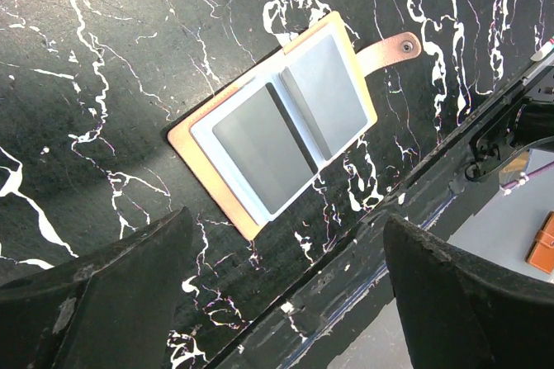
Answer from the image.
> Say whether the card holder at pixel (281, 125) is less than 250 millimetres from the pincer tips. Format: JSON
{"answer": true}
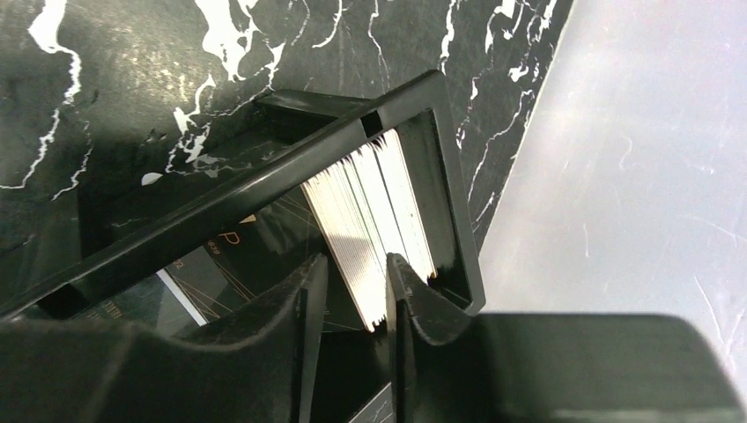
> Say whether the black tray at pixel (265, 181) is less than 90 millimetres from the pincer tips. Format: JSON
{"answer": true}
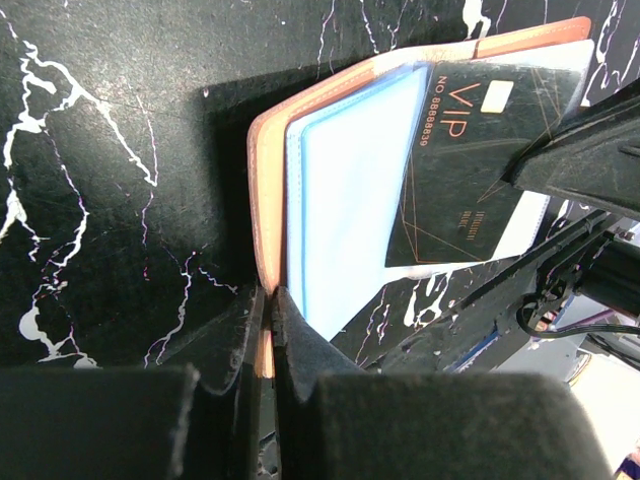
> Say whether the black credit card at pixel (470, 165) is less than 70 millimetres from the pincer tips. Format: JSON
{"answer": false}
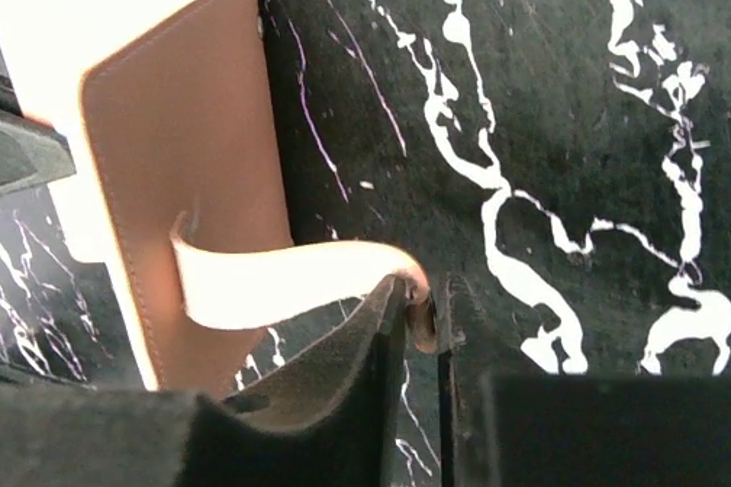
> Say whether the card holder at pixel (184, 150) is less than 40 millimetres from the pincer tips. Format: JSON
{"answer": false}
